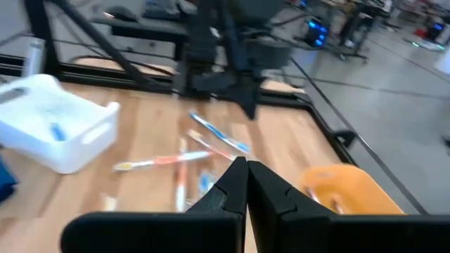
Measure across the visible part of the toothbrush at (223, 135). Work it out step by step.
Physical span: about 18.1 cm
Endpoints: (189, 114), (249, 152)
Apparent span = sqrt((249 - 189)^2 + (152 - 114)^2) = 71 px
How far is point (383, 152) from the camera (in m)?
2.169
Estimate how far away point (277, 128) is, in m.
0.617
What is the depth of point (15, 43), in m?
2.302
